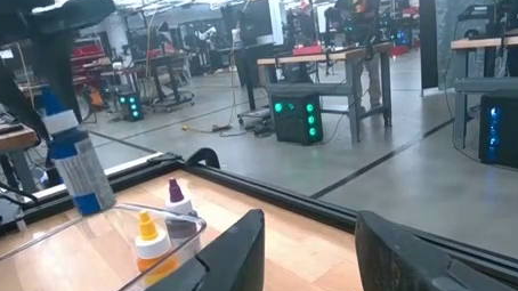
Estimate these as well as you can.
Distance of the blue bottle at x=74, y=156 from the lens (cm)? approximately 32.7 cm
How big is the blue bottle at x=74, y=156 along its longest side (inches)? approximately 4.7 in
